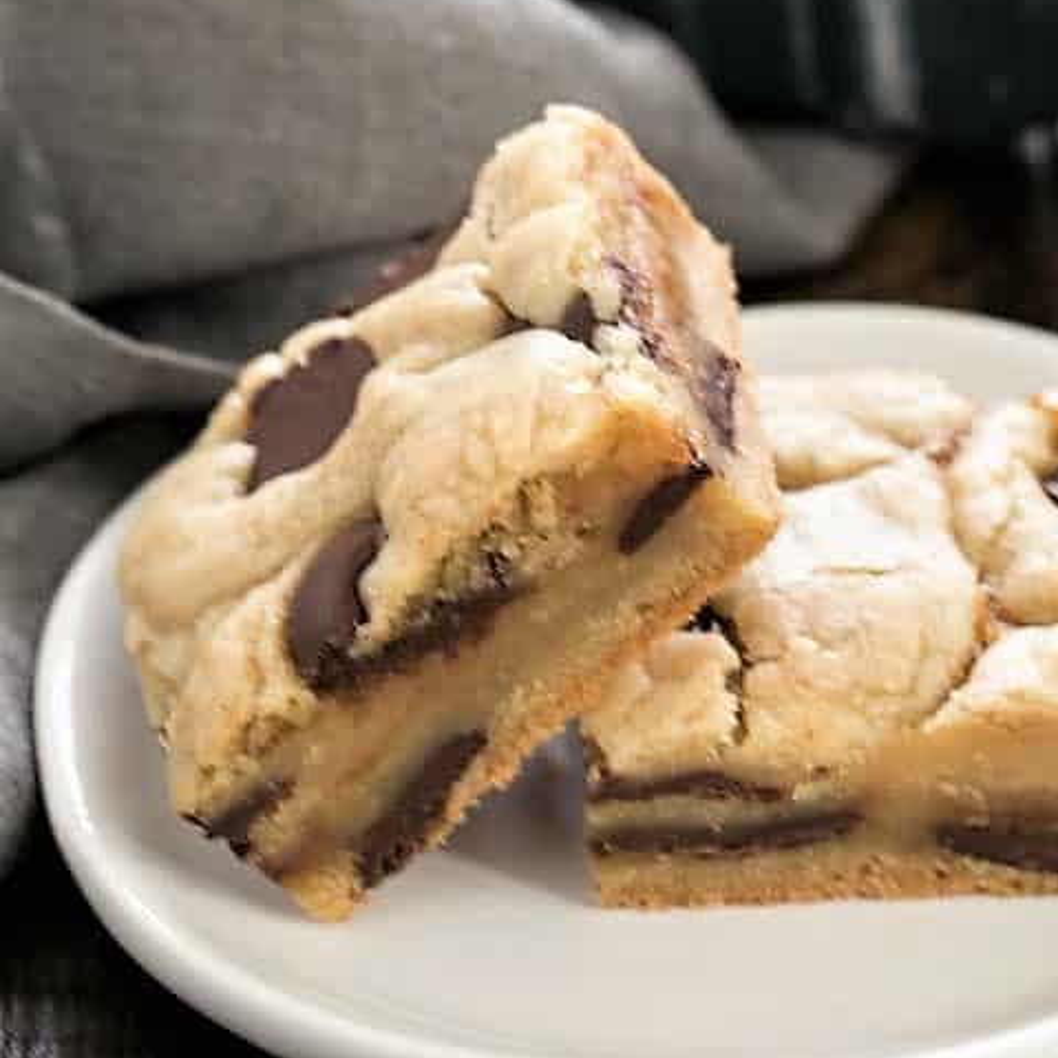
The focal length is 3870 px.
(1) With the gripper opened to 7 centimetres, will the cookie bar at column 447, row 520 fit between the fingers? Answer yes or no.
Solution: yes
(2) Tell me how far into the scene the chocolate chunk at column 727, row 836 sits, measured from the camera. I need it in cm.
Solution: 41.4 centimetres
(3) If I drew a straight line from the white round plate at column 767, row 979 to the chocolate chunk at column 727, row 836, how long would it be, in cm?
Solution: 1.6 centimetres
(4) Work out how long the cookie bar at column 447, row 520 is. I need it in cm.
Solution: 8.2 centimetres
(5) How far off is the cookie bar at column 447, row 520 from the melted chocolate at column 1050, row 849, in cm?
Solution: 7.5 centimetres
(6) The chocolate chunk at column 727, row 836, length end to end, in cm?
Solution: 2.9 centimetres
